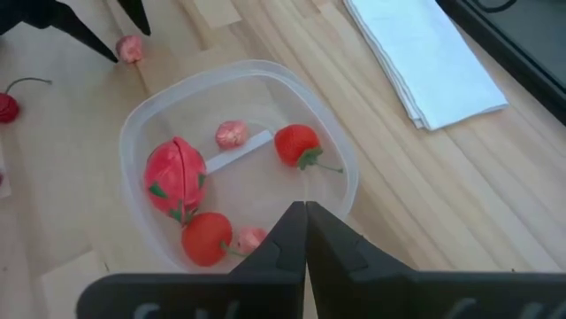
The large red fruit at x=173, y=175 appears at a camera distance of twenty centimetres.
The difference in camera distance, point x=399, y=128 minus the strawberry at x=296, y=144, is six centimetres.
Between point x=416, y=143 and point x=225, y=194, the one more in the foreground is point x=225, y=194.
